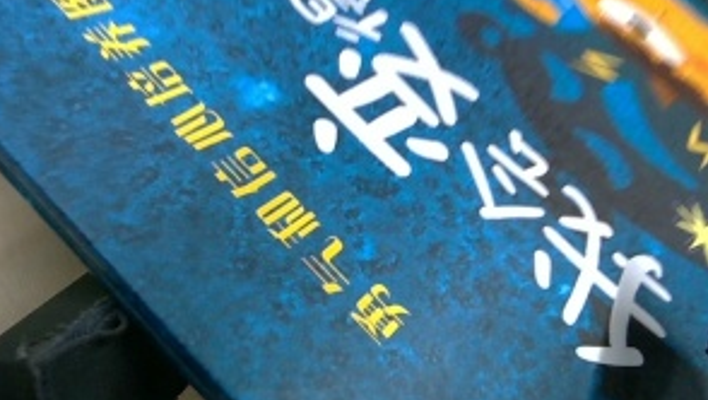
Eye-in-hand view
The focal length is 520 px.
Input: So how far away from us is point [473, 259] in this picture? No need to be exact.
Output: 0.09 m
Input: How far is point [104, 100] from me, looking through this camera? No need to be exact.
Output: 0.08 m
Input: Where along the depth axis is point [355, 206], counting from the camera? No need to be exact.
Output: 0.09 m
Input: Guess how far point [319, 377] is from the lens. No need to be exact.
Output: 0.07 m
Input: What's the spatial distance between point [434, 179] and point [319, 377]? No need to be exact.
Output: 0.04 m
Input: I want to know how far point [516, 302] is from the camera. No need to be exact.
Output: 0.09 m
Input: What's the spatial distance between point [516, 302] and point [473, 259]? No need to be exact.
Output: 0.01 m
